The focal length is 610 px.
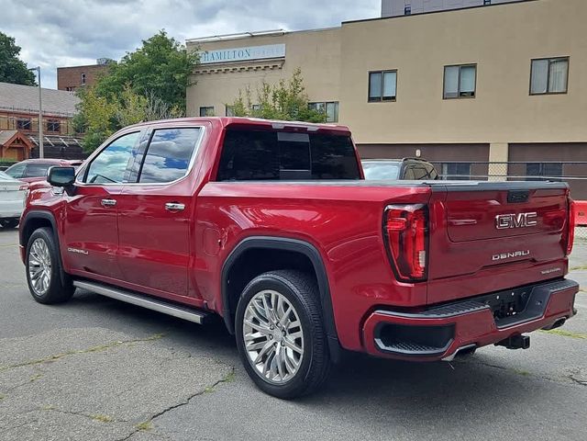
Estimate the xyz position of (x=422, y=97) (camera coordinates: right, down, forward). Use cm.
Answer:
(549, -522, 2578)

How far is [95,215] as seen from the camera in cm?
593

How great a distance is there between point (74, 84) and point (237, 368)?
8088 cm

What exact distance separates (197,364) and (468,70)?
22.6m

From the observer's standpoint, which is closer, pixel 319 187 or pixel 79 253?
pixel 319 187

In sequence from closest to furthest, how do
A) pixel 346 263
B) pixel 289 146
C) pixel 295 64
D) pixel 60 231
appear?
pixel 346 263
pixel 289 146
pixel 60 231
pixel 295 64

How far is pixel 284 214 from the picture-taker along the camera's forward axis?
411 cm

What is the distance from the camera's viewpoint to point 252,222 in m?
4.34

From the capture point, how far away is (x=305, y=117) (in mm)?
28891

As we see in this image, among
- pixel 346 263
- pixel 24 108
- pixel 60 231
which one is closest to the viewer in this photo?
pixel 346 263

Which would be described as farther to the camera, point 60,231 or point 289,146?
point 60,231

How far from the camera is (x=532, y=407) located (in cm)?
414

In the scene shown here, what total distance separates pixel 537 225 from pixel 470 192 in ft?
2.71

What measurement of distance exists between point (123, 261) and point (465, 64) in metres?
22.0

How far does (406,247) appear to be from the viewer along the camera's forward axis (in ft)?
11.2

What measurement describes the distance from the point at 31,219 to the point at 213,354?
3197mm

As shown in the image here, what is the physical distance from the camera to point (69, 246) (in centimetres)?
638

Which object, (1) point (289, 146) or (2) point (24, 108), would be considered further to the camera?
(2) point (24, 108)

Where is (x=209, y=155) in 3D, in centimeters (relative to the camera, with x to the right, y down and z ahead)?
(-69, -53, 496)

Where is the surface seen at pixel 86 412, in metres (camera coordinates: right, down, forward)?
(-1.34, 1.24, 3.91)

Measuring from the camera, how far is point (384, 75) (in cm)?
2666

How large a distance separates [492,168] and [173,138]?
21274 millimetres

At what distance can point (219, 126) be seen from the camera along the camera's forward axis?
5.02 meters
